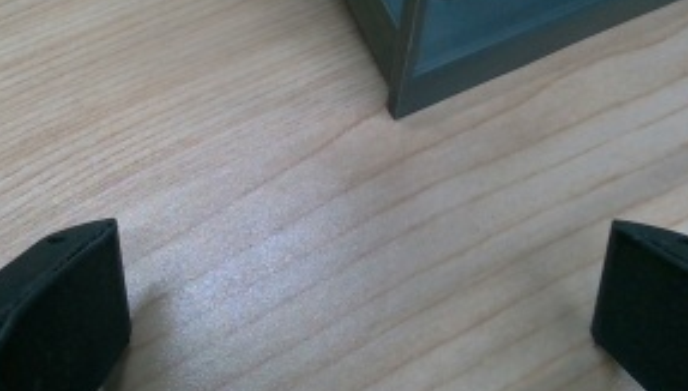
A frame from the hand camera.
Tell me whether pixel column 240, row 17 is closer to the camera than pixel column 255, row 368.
No.
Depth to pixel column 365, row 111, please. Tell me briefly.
Close to 123 mm.
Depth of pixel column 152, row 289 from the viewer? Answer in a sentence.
It's roughly 100 mm from the lens.
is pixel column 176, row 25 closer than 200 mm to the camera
Yes.
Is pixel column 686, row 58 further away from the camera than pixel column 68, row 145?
Yes.
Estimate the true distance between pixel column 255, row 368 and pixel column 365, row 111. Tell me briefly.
About 63 mm apart.
